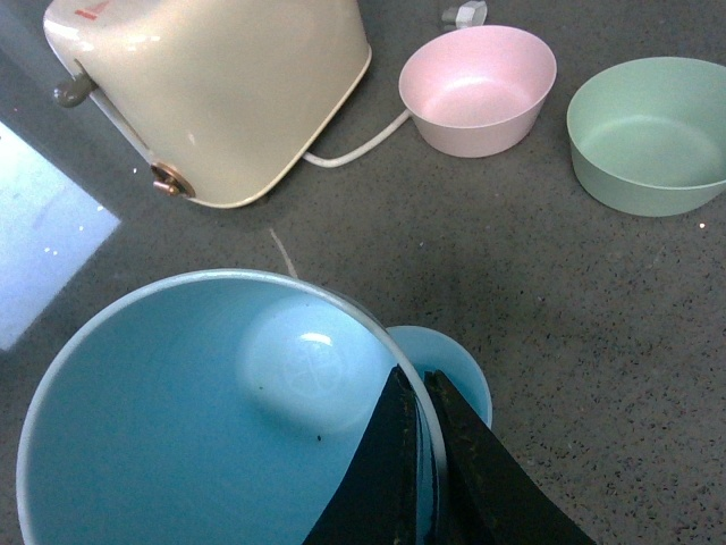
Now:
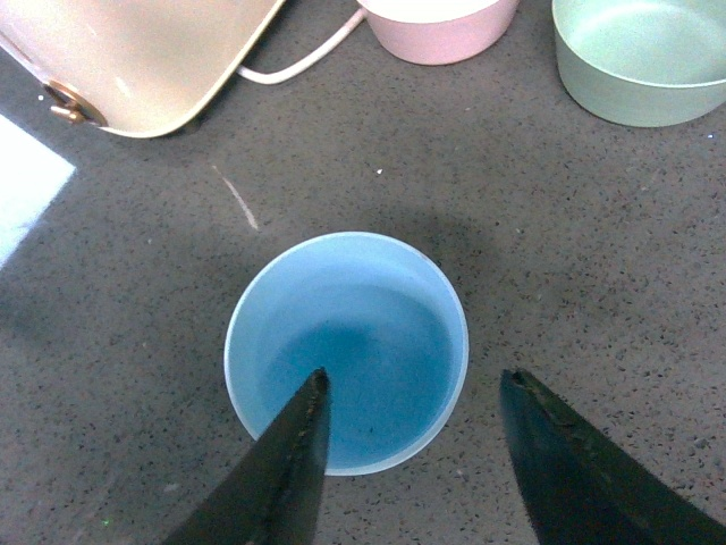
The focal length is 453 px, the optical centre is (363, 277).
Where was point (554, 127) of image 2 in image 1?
[569, 213]
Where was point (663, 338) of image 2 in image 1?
[666, 396]
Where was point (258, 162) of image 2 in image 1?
[317, 232]
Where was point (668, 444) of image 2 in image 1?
[673, 489]
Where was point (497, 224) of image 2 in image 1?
[521, 292]
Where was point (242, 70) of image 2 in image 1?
[306, 155]
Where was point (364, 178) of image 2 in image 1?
[408, 249]
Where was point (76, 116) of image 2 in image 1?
[173, 190]
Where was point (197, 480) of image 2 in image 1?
hidden
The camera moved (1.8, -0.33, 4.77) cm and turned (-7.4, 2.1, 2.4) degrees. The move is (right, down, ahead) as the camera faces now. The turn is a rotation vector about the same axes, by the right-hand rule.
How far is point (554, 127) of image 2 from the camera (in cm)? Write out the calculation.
In image 1: (569, 213)
Lens distortion: small
With the camera's turn undone = (569, 213) rotated by (7.4, -2.1, -2.4) degrees = (551, 145)
Disparity in y = 145 - 127 = 18 px
Pixels from centre = 145 - 277 = -132 px
Depth = (focal length · move down - pixels from centre · move ahead) / disparity = (453 · (-0.33) - (-132) · 4.77) / 18 = (-149.49 - (-629.64)) / 18 = 480.15 / 18 = 26.7 cm
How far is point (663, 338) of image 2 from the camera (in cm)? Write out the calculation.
In image 1: (666, 396)
Lens distortion: small
With the camera's turn undone = (666, 396) rotated by (7.4, -2.1, -2.4) degrees = (639, 321)
Disparity in x = 639 - 663 = -24 px
Pixels from centre = 639 - 363 = 276 px
Depth = (focal length · move right - pixels from centre · move ahead) / disparity = (453 · 1.8 - 276 · 4.77) / (-24) = (815.4 - 1316.52) / (-24) = -501.12 / (-24) = 20.9 cm
